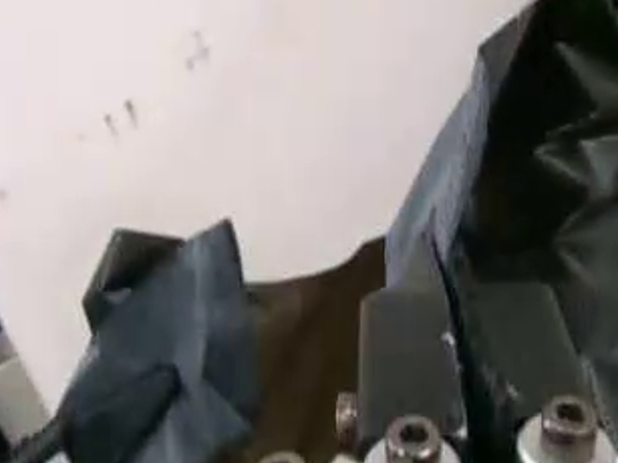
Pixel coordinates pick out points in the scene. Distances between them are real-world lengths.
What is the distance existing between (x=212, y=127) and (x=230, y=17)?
0.08 m

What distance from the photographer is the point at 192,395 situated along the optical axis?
8.06 inches

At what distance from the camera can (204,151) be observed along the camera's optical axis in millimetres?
623

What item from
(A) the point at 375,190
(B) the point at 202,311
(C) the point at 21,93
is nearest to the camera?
(B) the point at 202,311

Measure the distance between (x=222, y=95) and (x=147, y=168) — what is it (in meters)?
0.11

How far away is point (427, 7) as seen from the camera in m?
0.49

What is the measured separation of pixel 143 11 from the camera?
60.0 cm

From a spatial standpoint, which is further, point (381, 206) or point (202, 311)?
point (381, 206)

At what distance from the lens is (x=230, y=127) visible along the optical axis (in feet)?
1.97

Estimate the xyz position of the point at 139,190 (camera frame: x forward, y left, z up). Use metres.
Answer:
(0.675, 0.167, 0.030)

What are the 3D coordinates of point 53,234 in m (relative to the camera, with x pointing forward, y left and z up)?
(0.753, 0.280, -0.003)

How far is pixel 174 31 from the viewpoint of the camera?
0.59 meters

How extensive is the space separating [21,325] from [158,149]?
0.31 metres

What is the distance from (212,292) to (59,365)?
0.69 meters

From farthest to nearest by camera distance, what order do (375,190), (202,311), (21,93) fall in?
1. (21,93)
2. (375,190)
3. (202,311)

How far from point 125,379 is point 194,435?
24 millimetres

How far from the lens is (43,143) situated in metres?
0.71

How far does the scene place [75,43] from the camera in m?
0.65

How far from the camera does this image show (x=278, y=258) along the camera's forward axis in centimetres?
62.7

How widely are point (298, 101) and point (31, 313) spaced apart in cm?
43.9

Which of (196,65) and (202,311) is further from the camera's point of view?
(196,65)

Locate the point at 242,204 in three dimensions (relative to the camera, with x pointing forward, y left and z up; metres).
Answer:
(0.623, 0.061, 0.018)
